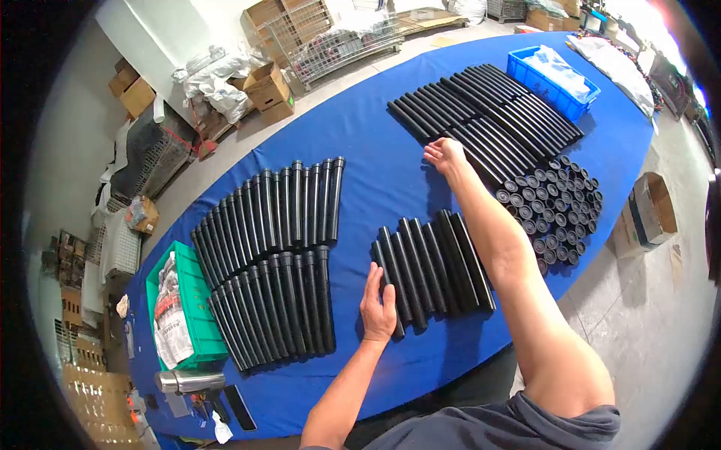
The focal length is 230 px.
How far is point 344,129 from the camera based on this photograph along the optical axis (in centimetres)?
68.7

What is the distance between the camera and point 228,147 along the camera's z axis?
1828 mm

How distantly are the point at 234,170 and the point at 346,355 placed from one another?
77.2 centimetres

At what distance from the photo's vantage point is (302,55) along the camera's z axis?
59.20 inches

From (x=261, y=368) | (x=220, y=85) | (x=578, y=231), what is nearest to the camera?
(x=578, y=231)

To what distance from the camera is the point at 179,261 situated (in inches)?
19.42

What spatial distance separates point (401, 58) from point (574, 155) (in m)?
2.032

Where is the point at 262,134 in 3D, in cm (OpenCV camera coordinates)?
(-102.5, -86.4, 182.1)

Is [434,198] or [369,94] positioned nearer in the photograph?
[434,198]

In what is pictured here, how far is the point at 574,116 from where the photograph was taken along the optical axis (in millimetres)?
455

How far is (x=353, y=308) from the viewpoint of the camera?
1.592 ft

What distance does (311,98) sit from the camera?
184.4 centimetres

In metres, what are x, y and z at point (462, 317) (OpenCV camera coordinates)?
(0.183, 0.184, 0.422)

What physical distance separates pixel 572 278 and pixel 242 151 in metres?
2.259

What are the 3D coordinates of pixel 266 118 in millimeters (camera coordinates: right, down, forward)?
(-1005, -1033, 1821)

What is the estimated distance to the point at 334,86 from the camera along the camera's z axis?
5.919 ft

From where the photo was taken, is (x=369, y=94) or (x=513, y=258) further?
(x=369, y=94)

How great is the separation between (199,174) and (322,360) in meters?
1.956

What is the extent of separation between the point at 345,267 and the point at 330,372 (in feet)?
0.814

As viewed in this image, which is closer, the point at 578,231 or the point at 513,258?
the point at 513,258

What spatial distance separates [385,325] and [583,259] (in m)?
0.487

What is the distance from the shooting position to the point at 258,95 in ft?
4.940

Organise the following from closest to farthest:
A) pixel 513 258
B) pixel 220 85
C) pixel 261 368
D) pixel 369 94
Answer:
pixel 513 258 < pixel 261 368 < pixel 369 94 < pixel 220 85
